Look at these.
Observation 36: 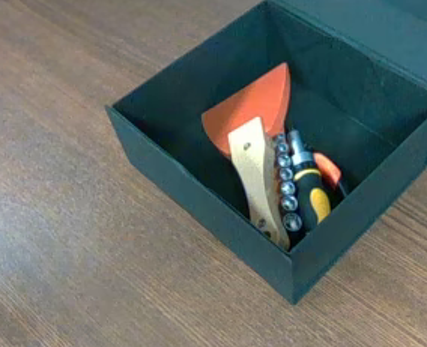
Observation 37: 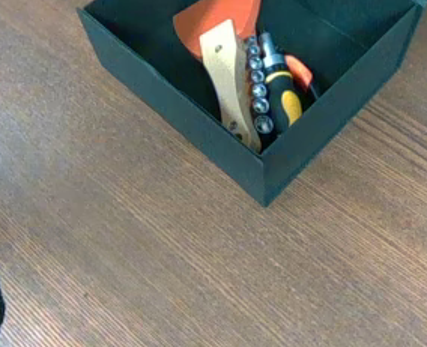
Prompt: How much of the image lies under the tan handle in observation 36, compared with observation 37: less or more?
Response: Less.

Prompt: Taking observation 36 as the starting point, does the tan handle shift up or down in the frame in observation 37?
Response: Up.

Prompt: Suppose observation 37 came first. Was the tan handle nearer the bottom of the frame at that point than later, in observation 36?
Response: No.

